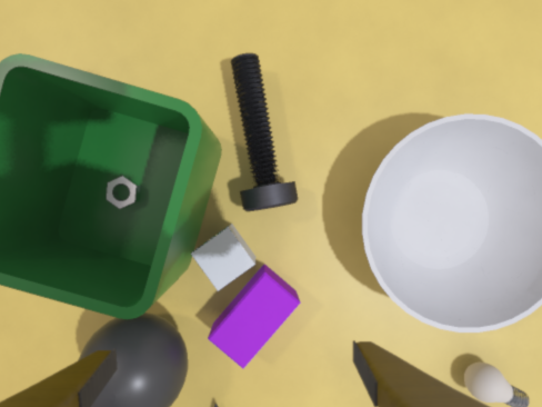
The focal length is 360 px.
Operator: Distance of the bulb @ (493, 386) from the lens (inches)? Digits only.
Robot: 9.5
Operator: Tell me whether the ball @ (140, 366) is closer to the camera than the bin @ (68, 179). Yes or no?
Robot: Yes
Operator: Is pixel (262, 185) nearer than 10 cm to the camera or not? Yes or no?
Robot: No
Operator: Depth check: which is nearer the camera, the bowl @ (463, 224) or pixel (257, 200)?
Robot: pixel (257, 200)
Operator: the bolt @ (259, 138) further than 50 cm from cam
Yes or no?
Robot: No
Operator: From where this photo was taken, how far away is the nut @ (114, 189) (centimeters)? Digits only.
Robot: 24.6
